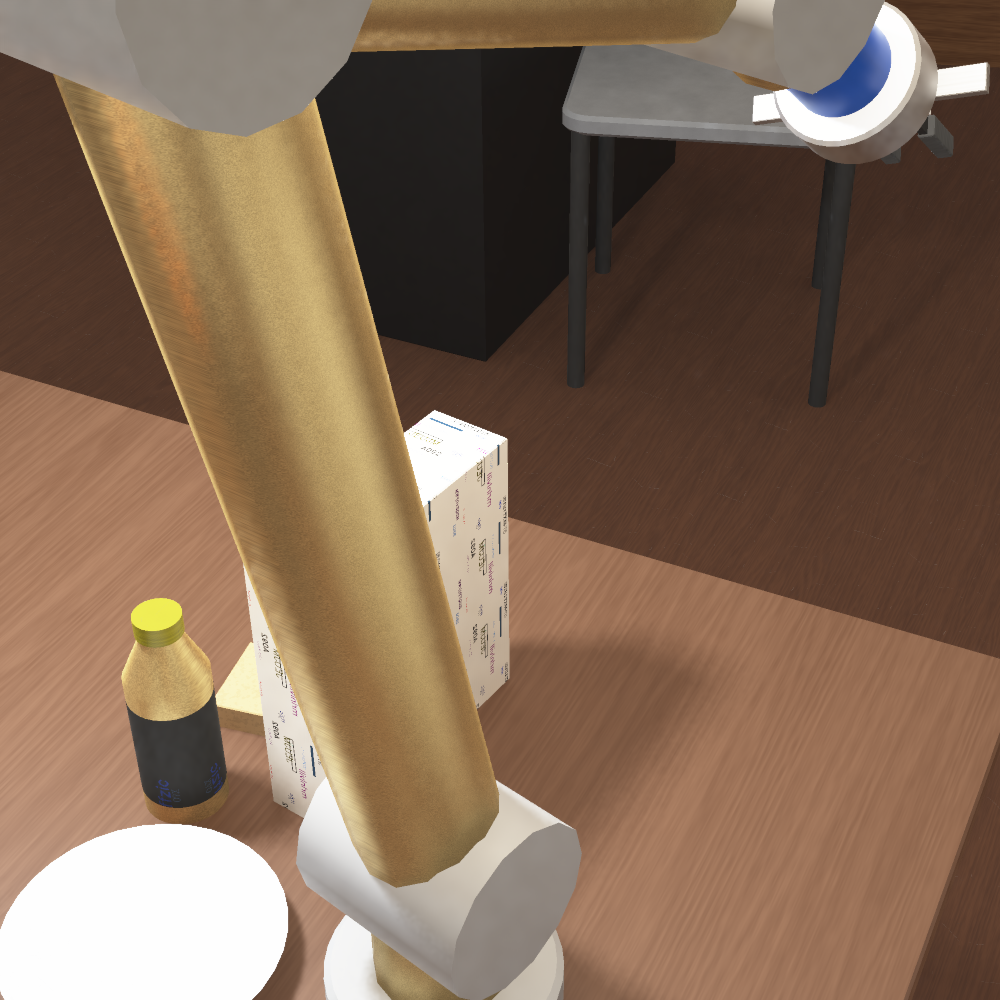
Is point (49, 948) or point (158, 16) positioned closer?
point (158, 16)

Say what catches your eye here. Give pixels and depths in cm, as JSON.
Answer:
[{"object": "bottle", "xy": [173, 717], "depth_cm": 100.0}]

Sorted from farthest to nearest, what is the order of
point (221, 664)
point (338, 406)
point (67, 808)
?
point (221, 664) → point (67, 808) → point (338, 406)

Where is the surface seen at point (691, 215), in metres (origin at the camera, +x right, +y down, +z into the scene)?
(0.360, -0.534, 3.134)

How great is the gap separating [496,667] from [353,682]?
17.13 inches

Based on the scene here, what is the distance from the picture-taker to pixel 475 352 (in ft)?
8.90

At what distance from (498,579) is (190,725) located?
222 millimetres

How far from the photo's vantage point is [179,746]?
1.01m

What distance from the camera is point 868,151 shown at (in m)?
0.89

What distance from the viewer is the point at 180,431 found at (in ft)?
4.64

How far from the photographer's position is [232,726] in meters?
1.12

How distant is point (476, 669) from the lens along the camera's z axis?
1.11 metres

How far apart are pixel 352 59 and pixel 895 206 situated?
3.838 feet

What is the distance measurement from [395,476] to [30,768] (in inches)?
21.55

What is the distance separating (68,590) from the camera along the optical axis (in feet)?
4.08

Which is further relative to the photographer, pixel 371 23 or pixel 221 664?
pixel 221 664

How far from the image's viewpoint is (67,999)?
0.94 metres

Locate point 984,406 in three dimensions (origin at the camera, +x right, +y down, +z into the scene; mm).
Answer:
(754, -146, 2598)
